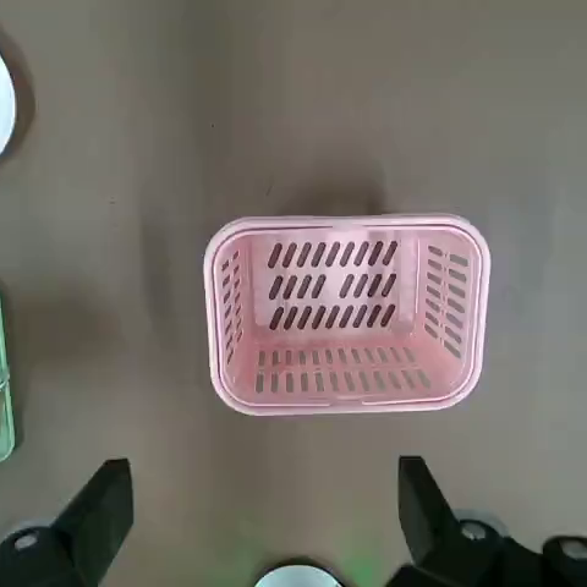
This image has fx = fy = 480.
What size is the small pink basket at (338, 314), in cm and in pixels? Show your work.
True size ~ 27.3 cm
Opposite edges: (208, 316), (485, 313)
Apparent size = sqrt((485 - 208)**2 + (316 - 313)**2) = 277 px
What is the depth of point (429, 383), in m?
0.514
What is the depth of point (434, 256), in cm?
56.9
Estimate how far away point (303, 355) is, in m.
0.596
